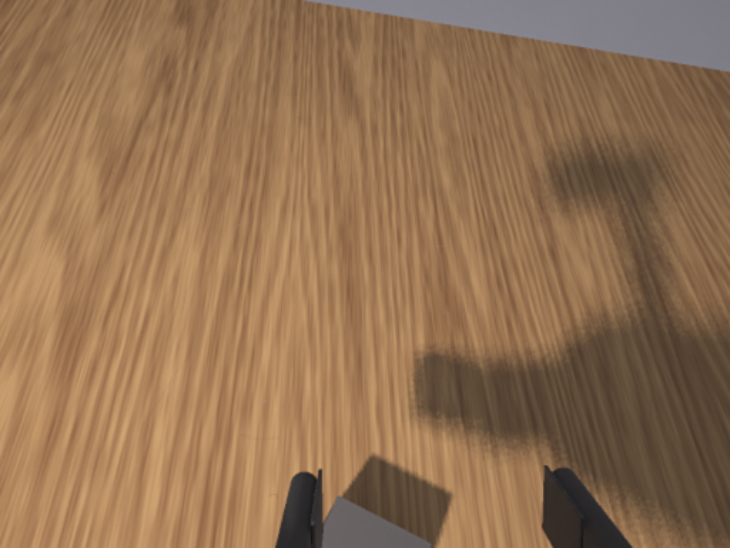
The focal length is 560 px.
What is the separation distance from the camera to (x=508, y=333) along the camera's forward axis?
35.3 centimetres

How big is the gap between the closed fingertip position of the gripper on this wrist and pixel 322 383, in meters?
0.161

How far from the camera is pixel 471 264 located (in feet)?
1.248

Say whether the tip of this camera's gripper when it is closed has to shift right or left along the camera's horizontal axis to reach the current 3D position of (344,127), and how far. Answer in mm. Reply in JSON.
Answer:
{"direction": "left", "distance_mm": 35}

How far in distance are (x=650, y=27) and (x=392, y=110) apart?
2353 mm

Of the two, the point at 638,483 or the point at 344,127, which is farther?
the point at 344,127

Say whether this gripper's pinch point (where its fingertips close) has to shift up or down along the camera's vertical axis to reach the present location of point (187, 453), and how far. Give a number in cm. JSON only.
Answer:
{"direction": "down", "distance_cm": 2.6}

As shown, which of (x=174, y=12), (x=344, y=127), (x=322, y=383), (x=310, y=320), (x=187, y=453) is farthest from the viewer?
(x=174, y=12)

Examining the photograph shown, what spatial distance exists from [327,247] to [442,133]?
0.160 m

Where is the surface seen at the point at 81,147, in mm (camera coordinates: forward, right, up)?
(377, -190, 85)

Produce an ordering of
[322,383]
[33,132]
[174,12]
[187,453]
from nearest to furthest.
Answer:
[187,453]
[322,383]
[33,132]
[174,12]

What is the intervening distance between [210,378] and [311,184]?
16.0 centimetres

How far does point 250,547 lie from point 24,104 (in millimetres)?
332

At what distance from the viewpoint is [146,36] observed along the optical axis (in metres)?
0.459

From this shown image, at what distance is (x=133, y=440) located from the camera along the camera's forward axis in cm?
27.4

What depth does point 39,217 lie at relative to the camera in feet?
1.110

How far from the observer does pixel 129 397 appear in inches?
11.24

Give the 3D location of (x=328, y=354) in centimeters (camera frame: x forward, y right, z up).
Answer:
(32.1, -2.1, -4.6)

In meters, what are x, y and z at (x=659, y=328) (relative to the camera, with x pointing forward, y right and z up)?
(0.378, 0.199, -0.037)

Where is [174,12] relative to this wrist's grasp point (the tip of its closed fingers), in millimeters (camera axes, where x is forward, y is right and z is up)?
(331, -184, 289)

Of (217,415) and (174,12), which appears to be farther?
(174,12)

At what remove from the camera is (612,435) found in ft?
1.064

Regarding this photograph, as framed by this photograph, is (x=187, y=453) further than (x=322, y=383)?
No

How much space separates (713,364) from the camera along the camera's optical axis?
36.9 centimetres

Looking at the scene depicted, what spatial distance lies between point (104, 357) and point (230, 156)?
16.8 centimetres

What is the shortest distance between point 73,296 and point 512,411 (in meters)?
0.256

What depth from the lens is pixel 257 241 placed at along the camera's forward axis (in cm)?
35.8
